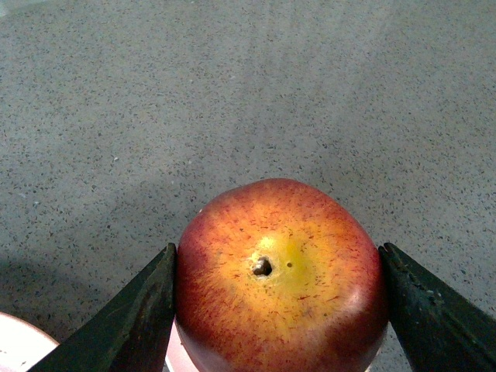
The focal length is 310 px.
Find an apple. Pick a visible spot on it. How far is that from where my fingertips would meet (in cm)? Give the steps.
Where the fingertips would meet: pixel (274, 255), depth ≈ 10.2 cm
Apple: pixel (280, 291), depth ≈ 8.0 cm
Ahead = object depth - fingertip depth = 8.0 - 10.2 = -2.2 cm
Right of the fingertips ≈ 0.0 cm
Down from the fingertips ≈ 0.5 cm
Straight-line distance = √(ahead² + right² + down²) = √((-2.2)² + 0.0² + 0.5²) = 2.3 cm
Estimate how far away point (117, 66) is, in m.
0.297
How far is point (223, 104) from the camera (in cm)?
28.9
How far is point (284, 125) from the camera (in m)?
0.285
